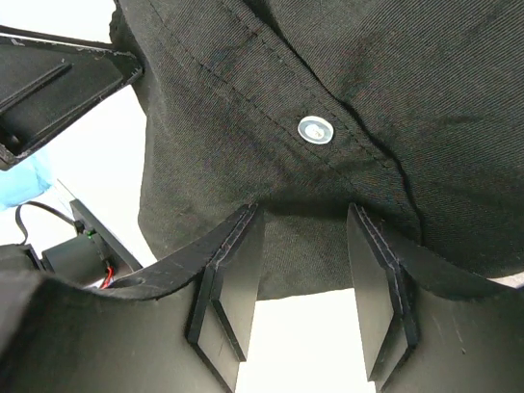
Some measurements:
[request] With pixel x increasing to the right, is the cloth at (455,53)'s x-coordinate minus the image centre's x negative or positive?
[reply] positive
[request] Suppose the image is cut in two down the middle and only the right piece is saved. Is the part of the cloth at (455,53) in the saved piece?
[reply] yes
